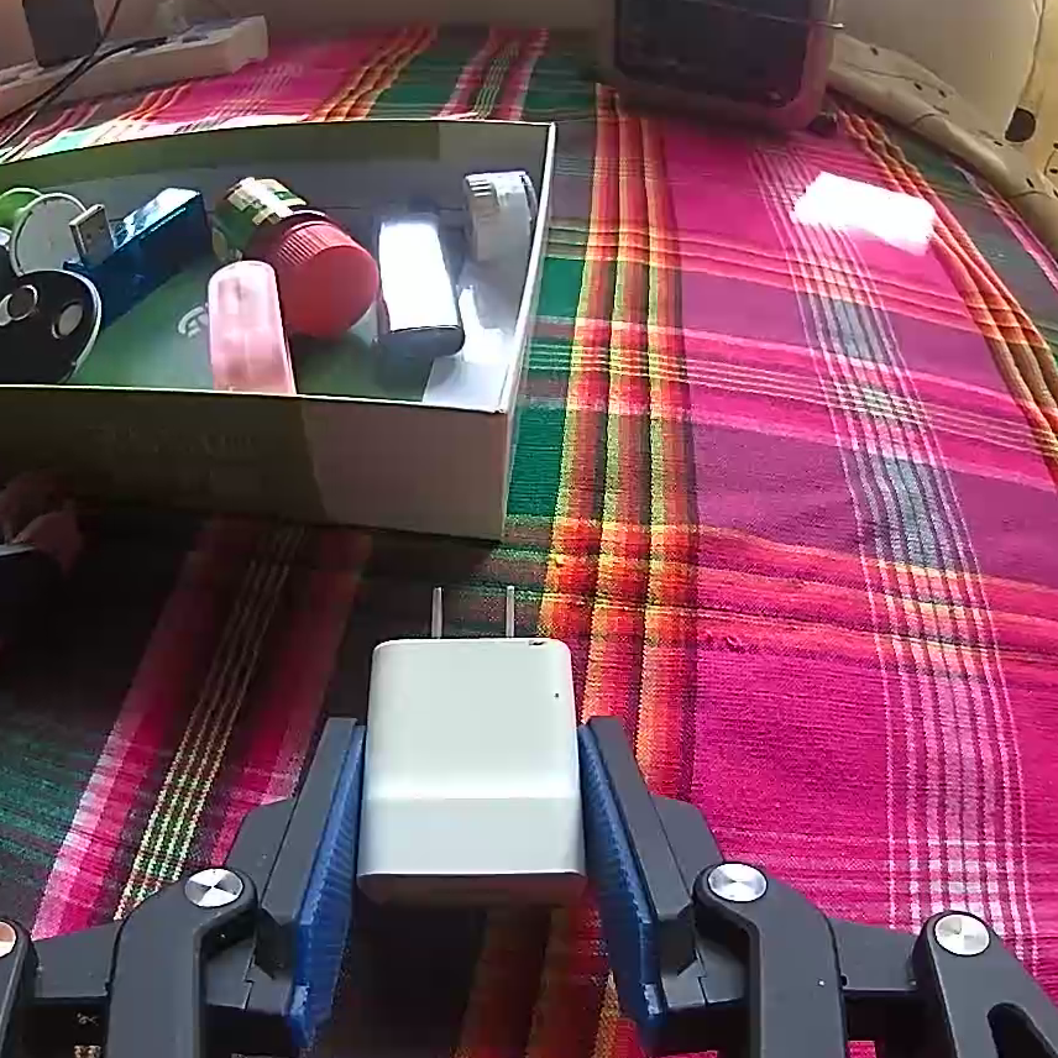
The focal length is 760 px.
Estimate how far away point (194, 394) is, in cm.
13.7
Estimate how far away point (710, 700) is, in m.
0.134
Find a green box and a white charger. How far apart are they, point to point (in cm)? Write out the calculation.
Green box: at (424, 455), depth ≈ 14.2 cm
White charger: at (472, 728), depth ≈ 11.2 cm
Difference across the image ≈ 4.5 cm
Depth difference = 14.2 - 11.2 = 3.0 cm
Total distance = sqrt(difference across the image^2 + depth difference^2) = sqrt(4.5^2 + 3.0^2) = 5.4 cm
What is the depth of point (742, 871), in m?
0.079
